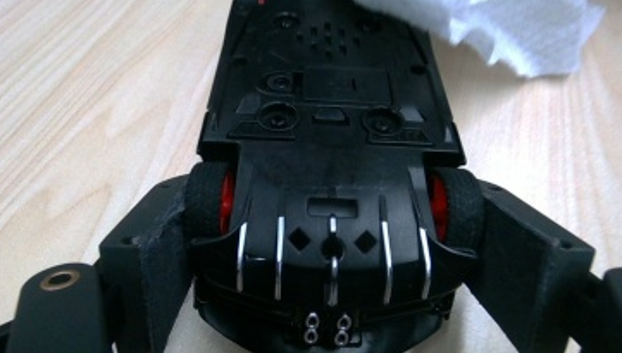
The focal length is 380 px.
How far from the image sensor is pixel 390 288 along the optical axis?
0.227 ft

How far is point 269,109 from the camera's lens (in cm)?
8.8

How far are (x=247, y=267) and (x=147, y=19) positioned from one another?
0.527ft

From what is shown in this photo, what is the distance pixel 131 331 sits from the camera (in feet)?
0.21

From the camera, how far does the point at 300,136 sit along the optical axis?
84mm

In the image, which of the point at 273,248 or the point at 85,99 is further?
the point at 85,99

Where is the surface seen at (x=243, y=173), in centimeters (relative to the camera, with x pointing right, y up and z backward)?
(-1.4, 0.1, -7.7)

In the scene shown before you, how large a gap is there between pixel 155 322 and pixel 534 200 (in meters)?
0.12

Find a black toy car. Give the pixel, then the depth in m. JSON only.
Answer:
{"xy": [331, 97], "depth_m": 0.091}

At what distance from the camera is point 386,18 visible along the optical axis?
0.11m

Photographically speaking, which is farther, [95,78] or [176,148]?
[95,78]

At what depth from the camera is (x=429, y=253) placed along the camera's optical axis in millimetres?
71

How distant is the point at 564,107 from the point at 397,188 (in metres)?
0.10

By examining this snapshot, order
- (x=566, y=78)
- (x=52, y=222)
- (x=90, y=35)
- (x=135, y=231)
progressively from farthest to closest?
(x=90, y=35)
(x=566, y=78)
(x=52, y=222)
(x=135, y=231)

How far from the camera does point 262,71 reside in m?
0.10

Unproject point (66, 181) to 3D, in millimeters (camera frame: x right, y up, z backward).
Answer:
(-91, -2, -133)

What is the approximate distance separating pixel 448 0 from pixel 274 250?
9.0 centimetres

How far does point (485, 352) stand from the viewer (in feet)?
0.33
